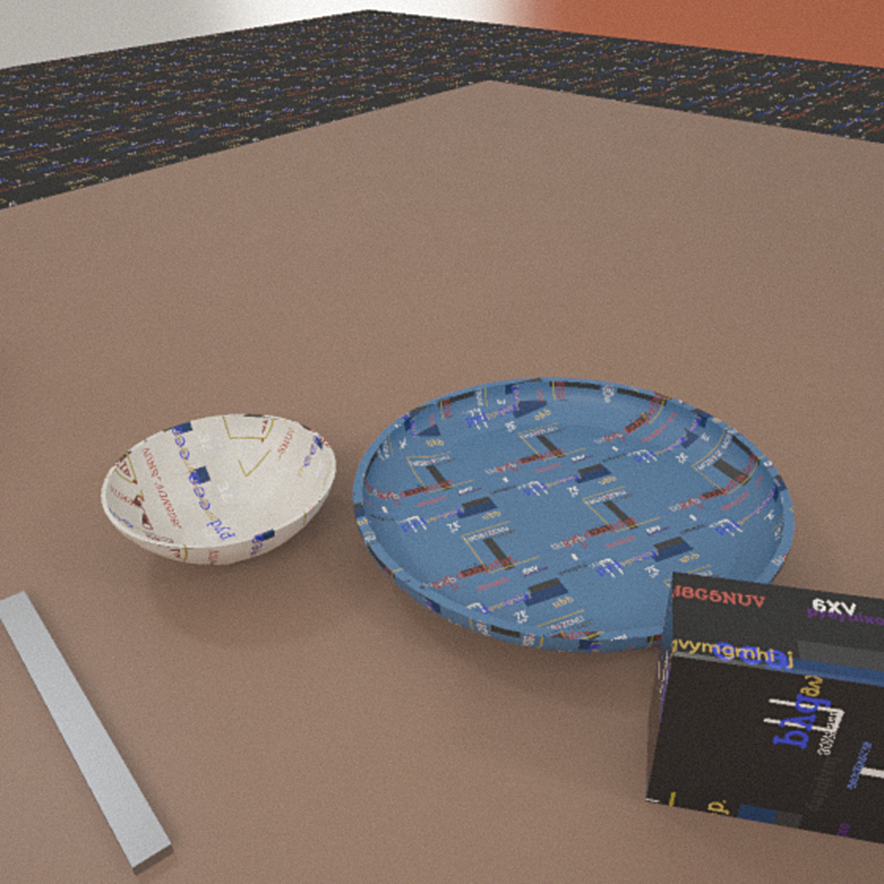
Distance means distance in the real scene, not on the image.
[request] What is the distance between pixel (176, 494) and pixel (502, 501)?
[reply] Approximately 139 mm
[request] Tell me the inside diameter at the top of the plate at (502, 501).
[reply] Approximately 168 mm
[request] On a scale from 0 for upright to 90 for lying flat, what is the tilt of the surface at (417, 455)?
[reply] Approximately 63°
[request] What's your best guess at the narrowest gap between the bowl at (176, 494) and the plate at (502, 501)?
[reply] Approximately 10 mm
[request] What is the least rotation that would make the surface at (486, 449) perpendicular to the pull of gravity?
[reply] Approximately 0°
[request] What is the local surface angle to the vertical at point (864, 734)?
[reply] Approximately 0°
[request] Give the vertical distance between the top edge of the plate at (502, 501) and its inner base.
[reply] Approximately 16 mm
